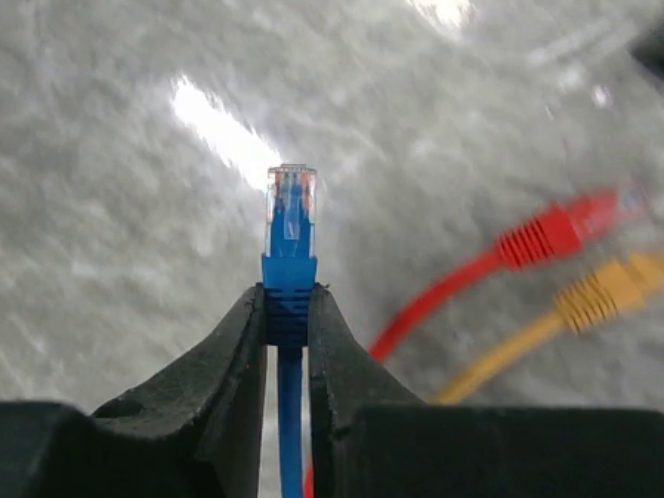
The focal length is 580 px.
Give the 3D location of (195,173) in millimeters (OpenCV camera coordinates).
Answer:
(-47, -26, 199)

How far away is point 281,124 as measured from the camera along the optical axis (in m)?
0.189

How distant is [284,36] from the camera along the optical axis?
18.3 centimetres

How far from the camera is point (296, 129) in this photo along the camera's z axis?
7.43 inches

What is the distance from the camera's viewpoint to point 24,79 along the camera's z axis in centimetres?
20.3

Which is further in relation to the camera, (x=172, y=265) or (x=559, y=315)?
(x=172, y=265)

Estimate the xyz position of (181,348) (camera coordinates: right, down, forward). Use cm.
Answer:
(-5.6, 3.7, 21.5)

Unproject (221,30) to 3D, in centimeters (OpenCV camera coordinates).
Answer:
(-3.6, -7.1, 18.6)

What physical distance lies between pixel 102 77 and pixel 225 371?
0.480ft

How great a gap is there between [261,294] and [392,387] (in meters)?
0.059

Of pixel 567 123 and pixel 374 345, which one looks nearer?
pixel 567 123

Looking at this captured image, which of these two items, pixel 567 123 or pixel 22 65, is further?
pixel 22 65

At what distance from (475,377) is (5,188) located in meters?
0.182

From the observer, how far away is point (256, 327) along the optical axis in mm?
116

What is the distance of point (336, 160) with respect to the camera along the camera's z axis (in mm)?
189

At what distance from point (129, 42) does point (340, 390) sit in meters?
0.158

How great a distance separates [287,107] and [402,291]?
71 mm

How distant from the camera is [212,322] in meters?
0.210

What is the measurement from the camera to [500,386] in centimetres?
19.5

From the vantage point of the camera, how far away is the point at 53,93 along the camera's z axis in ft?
0.664

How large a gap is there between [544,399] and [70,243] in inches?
6.95
